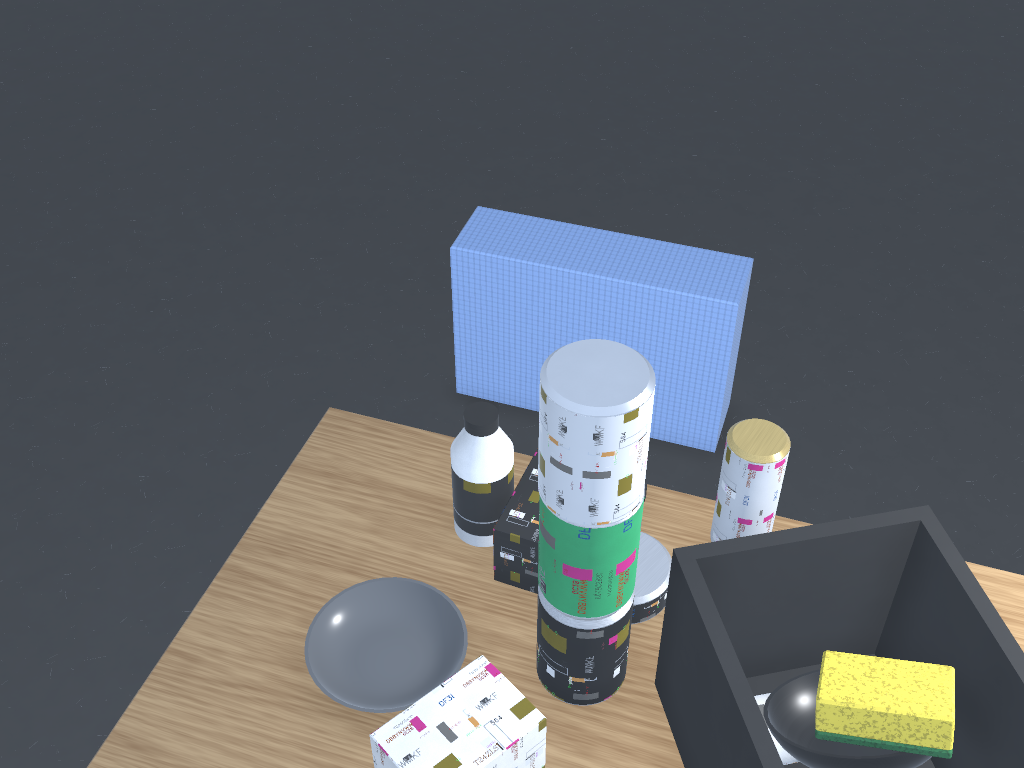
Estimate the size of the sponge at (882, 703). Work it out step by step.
True size ≈ 8.5 cm
Opposite edges: (817, 695), (954, 713)
Apparent size = √((954 − 817)² + (713 − 695)²) = 138 px
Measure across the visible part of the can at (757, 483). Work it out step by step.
True size ≈ 5.1 cm
Opposite edges: (720, 477), (780, 487)
Apparent size = √((780 − 720)² + (487 − 477)²) = 61 px
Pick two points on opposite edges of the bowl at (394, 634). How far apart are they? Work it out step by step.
True size ≈ 12.9 cm
Opposite edges: (320, 687), (447, 597)
Apparent size = √((447 − 320)² + (687 − 597)²) = 156 px
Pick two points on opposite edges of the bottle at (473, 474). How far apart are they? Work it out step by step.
True size ≈ 5.3 cm
Opposite edges: (452, 474), (513, 474)
Apparent size = 513 − 452 = 61 px
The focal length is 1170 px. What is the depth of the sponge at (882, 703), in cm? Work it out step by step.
Distance from the camera = focal length × true size ÷ apparent size = 1170 × 8.5 ÷ 138 = 72.1 cm
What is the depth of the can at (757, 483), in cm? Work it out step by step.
Distance from the camera = focal length × true size ÷ apparent size = 1170 × 5.1 ÷ 61 = 97.8 cm
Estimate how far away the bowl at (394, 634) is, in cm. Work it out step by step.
Distance from the camera = focal length × true size ÷ apparent size = 1170 × 12.9 ÷ 156 = 96.8 cm
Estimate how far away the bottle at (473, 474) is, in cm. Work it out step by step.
Distance from the camera = focal length × true size ÷ apparent size = 1170 × 5.3 ÷ 61 = 101.7 cm
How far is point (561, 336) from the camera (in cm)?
241.7
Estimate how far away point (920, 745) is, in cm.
75.5
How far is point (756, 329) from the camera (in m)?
2.798
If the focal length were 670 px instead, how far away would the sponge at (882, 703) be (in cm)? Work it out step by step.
Distance from the camera = focal length × true size ÷ apparent size = 670 × 8.5 ÷ 138 = 41.3 cm
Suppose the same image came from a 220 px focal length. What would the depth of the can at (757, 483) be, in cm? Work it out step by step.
Distance from the camera = focal length × true size ÷ apparent size = 220 × 5.1 ÷ 61 = 18.4 cm
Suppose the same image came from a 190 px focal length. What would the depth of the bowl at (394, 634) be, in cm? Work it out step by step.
Distance from the camera = focal length × true size ÷ apparent size = 190 × 12.9 ÷ 156 = 15.7 cm
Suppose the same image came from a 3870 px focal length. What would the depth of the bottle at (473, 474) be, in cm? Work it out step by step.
Distance from the camera = focal length × true size ÷ apparent size = 3870 × 5.3 ÷ 61 = 336.2 cm
